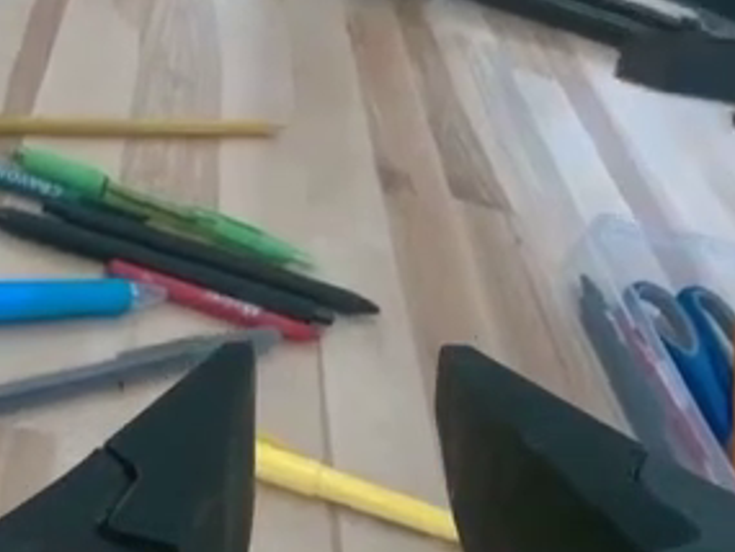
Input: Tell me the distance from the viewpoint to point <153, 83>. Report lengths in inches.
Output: Around 16.6 in.
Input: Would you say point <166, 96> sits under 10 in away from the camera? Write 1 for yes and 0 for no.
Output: 0
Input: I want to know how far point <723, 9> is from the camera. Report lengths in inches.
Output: Close to 153.7 in.
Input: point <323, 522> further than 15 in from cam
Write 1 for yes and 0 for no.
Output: 0
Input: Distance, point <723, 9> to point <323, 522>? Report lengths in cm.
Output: The distance is about 417.1 cm.
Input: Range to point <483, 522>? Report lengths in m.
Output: Roughly 0.093 m from the viewpoint.
